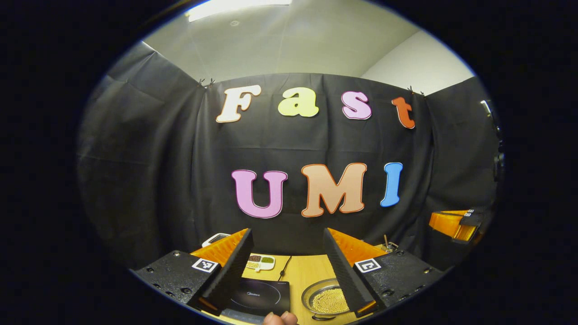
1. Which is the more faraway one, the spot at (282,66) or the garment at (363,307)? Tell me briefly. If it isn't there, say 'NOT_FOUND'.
NOT_FOUND
